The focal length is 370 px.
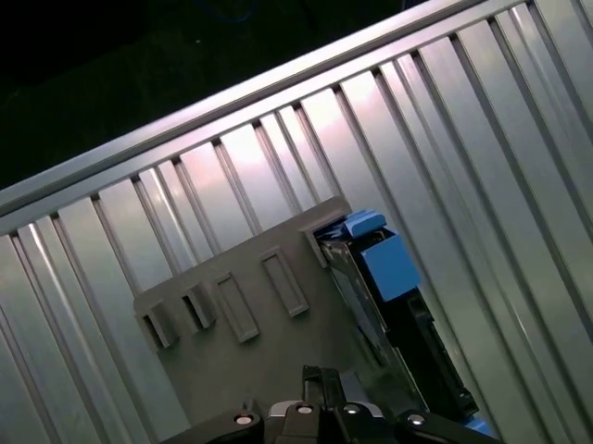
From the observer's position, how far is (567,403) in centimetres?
33.0

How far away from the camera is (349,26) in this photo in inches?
44.18

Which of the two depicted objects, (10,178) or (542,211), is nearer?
(542,211)

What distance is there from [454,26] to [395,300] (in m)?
0.287

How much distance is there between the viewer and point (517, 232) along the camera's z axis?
33.0cm

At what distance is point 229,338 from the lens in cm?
31.6

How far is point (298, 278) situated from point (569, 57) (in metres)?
0.321

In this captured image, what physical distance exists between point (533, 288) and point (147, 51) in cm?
119.5

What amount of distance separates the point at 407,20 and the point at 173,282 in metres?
0.315

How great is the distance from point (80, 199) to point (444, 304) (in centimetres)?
33.8

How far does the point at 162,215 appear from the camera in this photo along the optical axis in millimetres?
324

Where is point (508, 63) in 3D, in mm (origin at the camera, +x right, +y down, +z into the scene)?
(195, -151, 334)

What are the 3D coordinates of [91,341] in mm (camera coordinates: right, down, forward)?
(-181, 101, 319)

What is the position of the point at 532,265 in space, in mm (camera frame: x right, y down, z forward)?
(214, 35, 330)

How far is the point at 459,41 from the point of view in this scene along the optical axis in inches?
13.17

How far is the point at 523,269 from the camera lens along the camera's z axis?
12.96 inches

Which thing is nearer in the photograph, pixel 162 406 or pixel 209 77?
pixel 162 406

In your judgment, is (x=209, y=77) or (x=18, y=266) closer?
(x=18, y=266)

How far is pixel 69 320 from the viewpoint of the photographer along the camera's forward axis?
1.046ft

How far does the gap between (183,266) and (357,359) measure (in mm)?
172

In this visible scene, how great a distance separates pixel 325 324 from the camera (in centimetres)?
31.7
